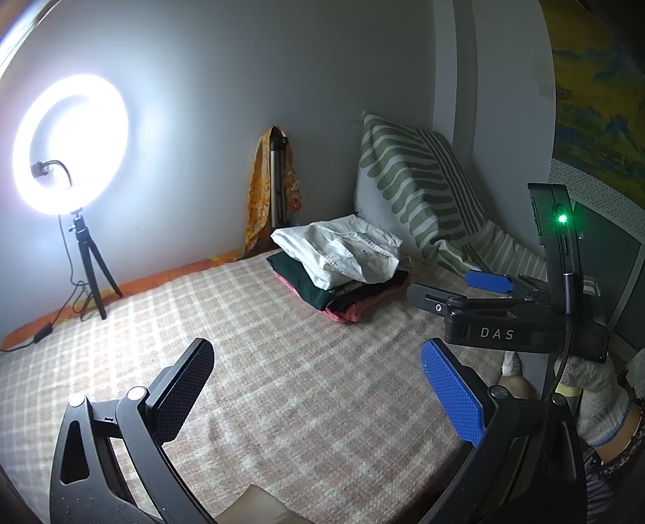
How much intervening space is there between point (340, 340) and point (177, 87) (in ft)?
1.937

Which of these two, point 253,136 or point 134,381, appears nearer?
point 134,381

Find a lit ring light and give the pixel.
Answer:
(68, 144)

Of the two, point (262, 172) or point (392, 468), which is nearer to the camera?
point (392, 468)

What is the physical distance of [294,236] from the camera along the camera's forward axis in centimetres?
46.5

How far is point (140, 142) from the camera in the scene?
0.365m

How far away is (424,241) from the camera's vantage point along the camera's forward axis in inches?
25.26

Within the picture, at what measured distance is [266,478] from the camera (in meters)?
0.177

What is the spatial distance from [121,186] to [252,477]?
551mm

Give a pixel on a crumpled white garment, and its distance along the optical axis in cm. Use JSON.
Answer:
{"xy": [342, 250], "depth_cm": 43.2}

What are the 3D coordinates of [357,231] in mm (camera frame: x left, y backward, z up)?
(-86, -527, 80)

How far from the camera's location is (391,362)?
1.085 feet

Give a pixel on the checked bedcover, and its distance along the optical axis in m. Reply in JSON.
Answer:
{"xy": [262, 343], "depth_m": 0.356}

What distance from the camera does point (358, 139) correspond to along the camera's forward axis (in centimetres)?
71.9

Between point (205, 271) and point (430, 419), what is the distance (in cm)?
51.3

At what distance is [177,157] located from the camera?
1.427ft

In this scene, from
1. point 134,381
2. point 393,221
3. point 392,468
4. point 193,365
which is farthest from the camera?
point 393,221

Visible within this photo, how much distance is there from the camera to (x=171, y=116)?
38.1 centimetres

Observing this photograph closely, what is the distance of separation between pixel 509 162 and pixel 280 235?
1299 millimetres

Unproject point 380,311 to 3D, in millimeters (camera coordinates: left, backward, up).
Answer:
(-114, -431, -78)
